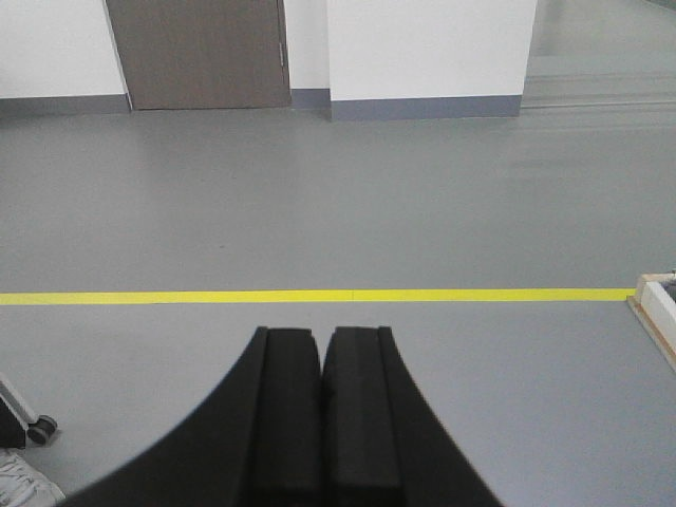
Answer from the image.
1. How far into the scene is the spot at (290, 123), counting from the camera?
Estimated at 272 cm.
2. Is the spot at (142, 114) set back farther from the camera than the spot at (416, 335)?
yes
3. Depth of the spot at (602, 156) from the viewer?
Around 219 cm.
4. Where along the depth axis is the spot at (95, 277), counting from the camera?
About 165 cm from the camera.
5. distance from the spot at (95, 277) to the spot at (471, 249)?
I get 120 cm.
